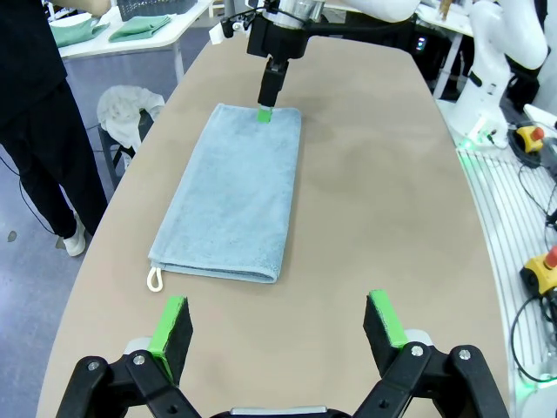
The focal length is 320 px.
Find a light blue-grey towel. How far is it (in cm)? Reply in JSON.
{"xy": [223, 228], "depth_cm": 42.9}
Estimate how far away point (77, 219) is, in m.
1.354
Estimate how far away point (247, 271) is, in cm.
38.9
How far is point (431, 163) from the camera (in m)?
0.529
